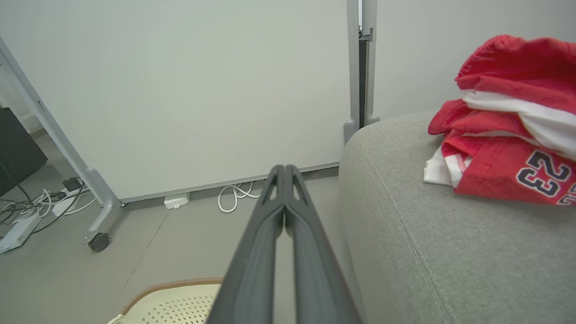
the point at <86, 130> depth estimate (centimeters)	71.2
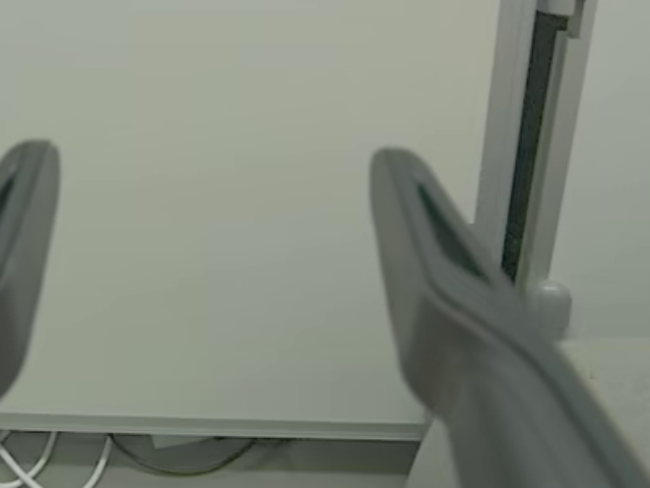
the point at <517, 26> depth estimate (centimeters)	65.4
